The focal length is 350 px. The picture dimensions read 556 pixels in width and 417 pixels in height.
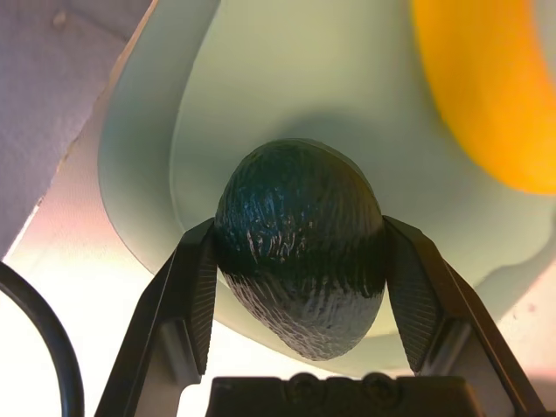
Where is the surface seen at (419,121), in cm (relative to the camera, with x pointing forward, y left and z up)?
(14.9, -6.1, 3.7)

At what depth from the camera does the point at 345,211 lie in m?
0.10

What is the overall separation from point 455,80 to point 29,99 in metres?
0.87

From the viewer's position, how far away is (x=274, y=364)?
18.6 cm

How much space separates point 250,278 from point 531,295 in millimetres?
158

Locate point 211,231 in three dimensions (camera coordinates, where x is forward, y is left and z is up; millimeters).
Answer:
(115, 22, -8)

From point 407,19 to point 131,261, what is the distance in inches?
6.38

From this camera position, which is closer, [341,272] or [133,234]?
[341,272]

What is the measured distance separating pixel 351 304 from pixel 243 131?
84 millimetres

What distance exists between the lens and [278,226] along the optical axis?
0.10m

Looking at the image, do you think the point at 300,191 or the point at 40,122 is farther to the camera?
the point at 40,122

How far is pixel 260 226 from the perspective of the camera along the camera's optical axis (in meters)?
0.10

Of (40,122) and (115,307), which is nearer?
(115,307)

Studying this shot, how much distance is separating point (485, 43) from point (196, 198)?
127mm

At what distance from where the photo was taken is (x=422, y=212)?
0.16 metres

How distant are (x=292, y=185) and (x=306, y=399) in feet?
0.19

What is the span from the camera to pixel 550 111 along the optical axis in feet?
0.42

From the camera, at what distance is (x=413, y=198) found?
0.16 meters

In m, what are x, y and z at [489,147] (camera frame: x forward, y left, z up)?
(0.134, -0.082, 0.024)

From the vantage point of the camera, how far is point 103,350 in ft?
0.59

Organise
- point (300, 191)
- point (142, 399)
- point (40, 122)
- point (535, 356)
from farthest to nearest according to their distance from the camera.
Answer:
point (40, 122)
point (535, 356)
point (300, 191)
point (142, 399)

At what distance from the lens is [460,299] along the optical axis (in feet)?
0.27

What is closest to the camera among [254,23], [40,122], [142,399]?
[142,399]
